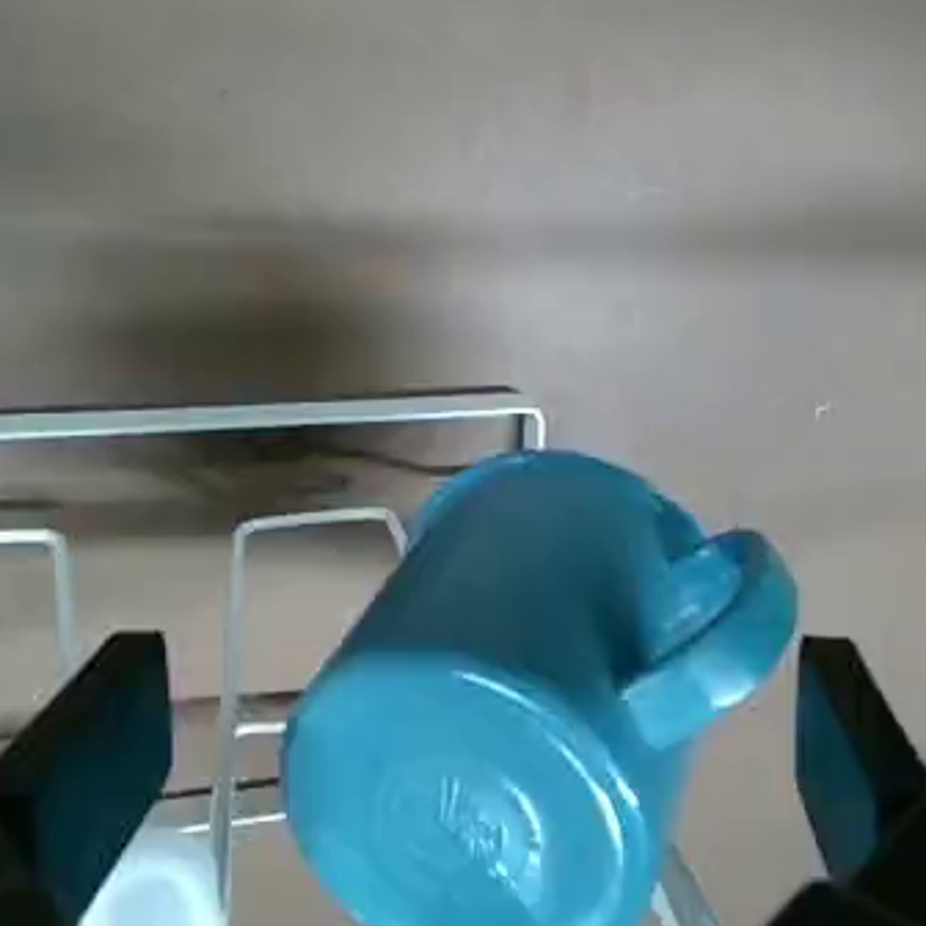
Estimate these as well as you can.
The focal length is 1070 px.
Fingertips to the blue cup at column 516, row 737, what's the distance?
1.6 cm
